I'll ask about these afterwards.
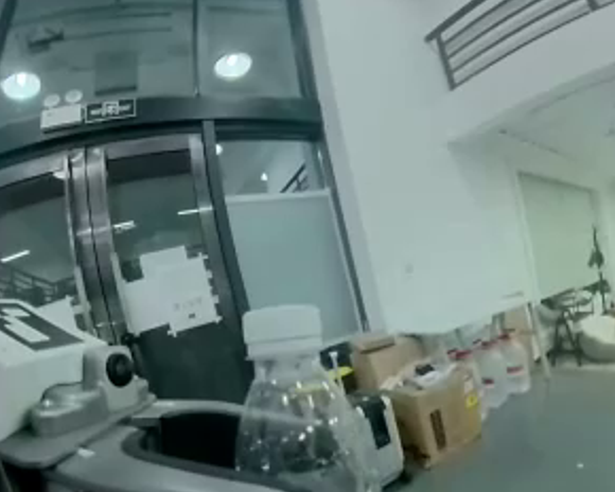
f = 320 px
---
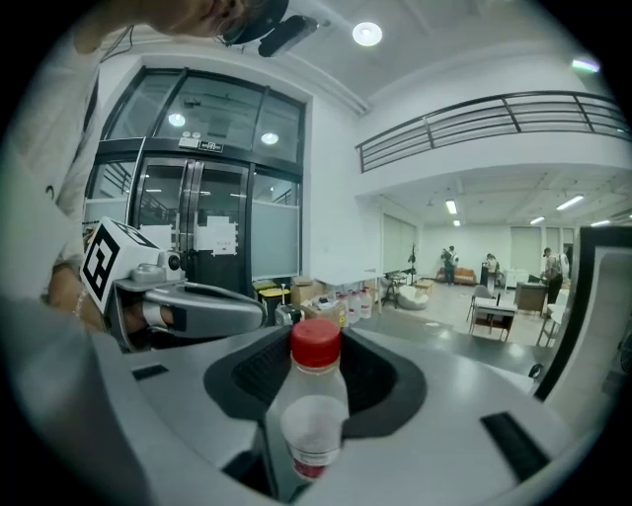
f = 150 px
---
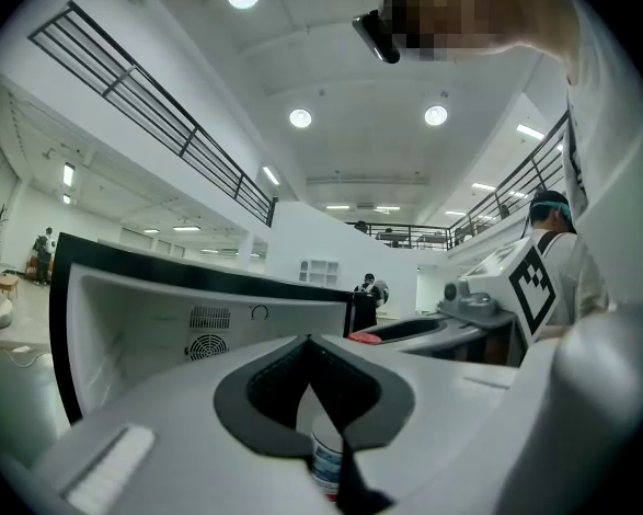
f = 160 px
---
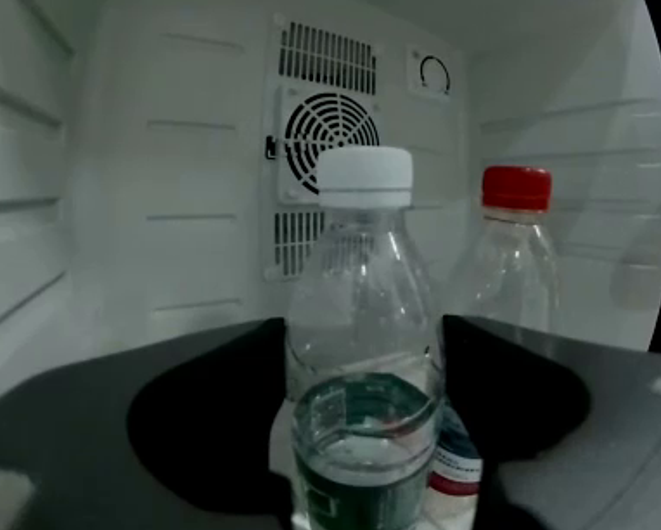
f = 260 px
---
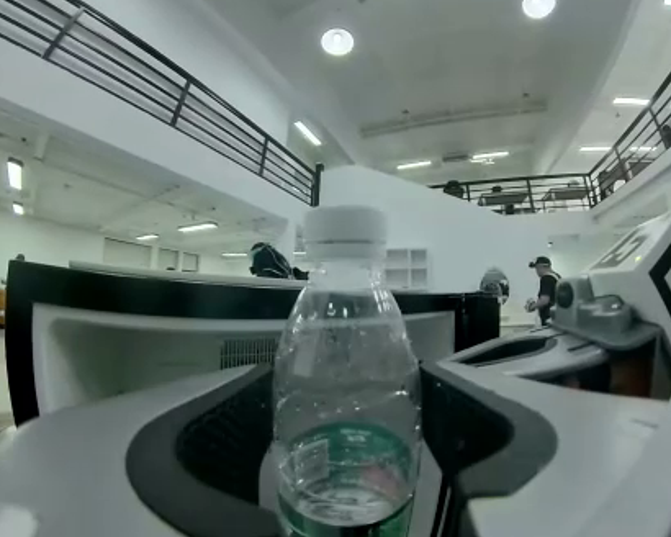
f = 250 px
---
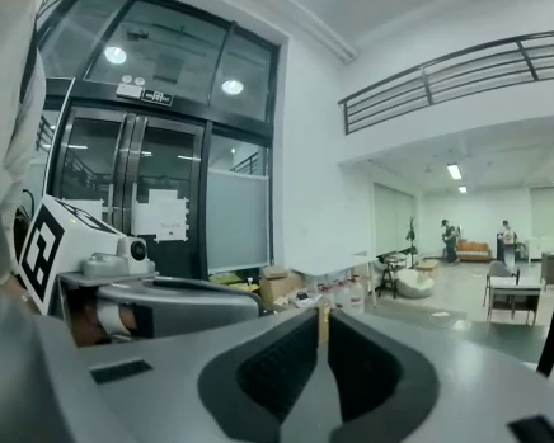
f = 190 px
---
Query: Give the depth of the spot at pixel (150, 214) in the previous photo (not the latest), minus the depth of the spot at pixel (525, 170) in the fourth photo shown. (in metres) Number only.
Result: 3.76
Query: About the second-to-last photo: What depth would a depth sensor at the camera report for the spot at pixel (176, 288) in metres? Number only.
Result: 0.14
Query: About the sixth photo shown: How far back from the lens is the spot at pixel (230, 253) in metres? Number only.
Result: 2.47
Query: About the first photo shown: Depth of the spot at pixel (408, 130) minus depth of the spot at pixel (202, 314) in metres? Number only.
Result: 0.68
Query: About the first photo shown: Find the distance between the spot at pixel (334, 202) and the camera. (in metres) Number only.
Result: 2.78
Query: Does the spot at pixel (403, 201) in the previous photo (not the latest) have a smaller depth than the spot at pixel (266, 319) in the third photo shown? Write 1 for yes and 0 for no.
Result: 0
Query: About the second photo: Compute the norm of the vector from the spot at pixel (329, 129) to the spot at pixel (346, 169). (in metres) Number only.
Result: 0.93
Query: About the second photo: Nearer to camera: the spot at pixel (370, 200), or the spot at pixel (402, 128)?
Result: spot at pixel (402, 128)
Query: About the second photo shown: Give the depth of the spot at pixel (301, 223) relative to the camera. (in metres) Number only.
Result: 2.61
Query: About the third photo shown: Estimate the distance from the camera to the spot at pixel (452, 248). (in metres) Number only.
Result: 4.72
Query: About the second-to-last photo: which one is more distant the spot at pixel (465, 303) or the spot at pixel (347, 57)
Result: spot at pixel (347, 57)
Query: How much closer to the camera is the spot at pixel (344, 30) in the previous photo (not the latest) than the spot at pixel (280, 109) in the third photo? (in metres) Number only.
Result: 0.79
